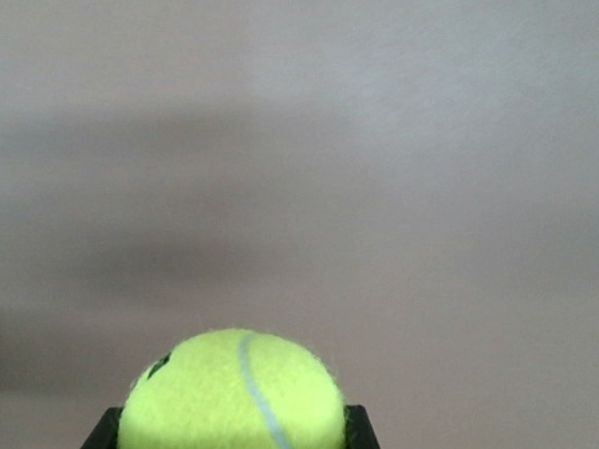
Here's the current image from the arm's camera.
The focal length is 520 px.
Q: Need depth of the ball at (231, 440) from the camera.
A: 11.7 centimetres
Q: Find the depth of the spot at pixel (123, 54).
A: 37.1 centimetres
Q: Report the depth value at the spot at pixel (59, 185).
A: 39.2 centimetres
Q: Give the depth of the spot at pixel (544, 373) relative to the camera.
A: 43.5 centimetres
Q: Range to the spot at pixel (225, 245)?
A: 40.6 centimetres
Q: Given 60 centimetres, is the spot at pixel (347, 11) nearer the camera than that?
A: Yes
